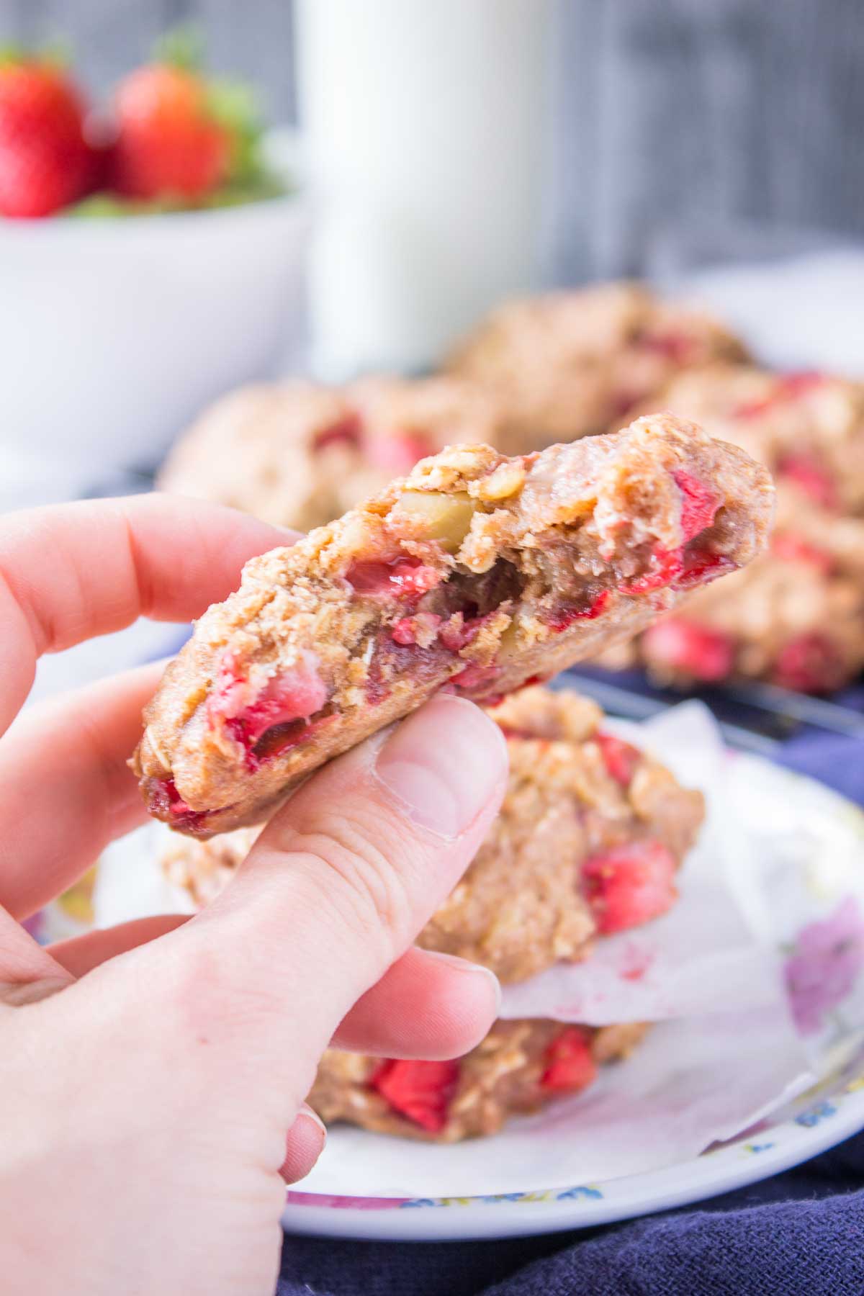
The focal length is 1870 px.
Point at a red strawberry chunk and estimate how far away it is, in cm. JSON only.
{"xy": [266, 699], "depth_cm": 18.9}
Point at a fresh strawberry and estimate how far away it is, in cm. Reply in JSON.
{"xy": [167, 136], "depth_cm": 47.6}
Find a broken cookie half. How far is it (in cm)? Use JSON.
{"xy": [439, 605], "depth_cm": 20.2}
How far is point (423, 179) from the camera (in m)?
0.552
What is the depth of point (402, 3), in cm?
52.3
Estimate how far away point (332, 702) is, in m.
0.194
